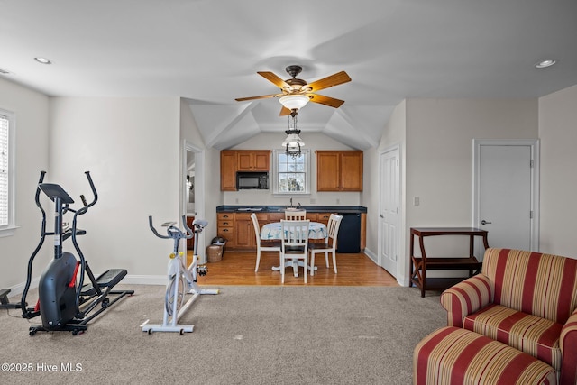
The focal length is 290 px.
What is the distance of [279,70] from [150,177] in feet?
7.51

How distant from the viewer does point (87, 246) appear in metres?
3.95

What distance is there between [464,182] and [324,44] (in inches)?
109

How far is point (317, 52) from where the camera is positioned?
2.60 meters

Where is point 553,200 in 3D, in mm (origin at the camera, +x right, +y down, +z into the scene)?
(3413, 105, 3705)

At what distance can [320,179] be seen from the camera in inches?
253

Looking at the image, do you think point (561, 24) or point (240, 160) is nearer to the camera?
point (561, 24)

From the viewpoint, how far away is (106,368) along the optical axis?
210cm

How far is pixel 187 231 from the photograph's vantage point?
3.30 meters

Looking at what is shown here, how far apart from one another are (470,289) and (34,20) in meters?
3.74

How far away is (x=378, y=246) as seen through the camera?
5141 millimetres

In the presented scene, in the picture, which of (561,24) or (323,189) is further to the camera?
(323,189)

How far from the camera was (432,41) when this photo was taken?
7.85 ft

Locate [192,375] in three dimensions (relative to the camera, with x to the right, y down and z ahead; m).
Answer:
(-0.67, 1.29, 2.02)

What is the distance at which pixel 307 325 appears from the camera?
2754mm

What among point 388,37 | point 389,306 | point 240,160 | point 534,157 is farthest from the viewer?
point 240,160

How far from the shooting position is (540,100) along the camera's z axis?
12.6 ft

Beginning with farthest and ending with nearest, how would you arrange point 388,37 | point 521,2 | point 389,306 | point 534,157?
point 534,157, point 389,306, point 388,37, point 521,2

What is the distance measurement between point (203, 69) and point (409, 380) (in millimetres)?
3274

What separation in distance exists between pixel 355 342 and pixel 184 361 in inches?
54.9

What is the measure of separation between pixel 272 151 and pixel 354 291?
12.5ft

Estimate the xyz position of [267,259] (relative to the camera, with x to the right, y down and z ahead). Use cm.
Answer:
(-40, 127, 546)

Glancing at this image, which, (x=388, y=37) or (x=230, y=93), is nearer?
(x=388, y=37)
